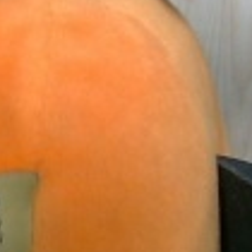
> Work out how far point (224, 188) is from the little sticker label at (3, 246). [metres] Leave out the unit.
0.043
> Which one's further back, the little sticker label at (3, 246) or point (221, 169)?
point (221, 169)
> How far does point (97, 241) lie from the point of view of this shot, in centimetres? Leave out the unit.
7.2
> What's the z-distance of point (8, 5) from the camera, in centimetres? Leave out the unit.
9.7
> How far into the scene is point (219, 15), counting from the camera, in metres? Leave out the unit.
0.328
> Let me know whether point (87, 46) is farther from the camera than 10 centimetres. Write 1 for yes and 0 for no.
0
